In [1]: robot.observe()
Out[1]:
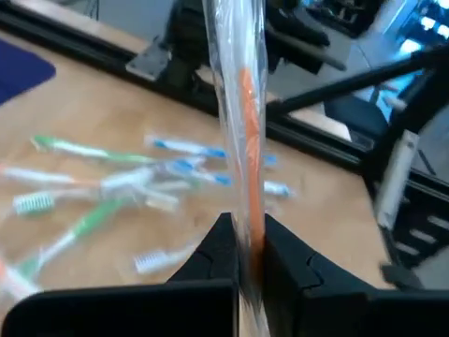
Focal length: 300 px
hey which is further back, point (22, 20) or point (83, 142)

point (22, 20)

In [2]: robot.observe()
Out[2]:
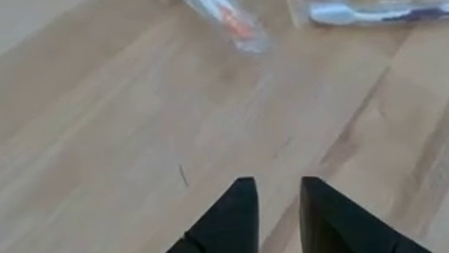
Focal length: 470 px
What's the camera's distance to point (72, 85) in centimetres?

27.4

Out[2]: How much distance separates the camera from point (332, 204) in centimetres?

8.9

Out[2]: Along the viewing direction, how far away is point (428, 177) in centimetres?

28.0

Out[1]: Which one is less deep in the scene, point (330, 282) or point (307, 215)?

point (330, 282)

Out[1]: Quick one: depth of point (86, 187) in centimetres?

31.0

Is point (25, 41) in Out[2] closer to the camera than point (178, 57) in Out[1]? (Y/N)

Y

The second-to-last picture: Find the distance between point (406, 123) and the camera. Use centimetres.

45.6

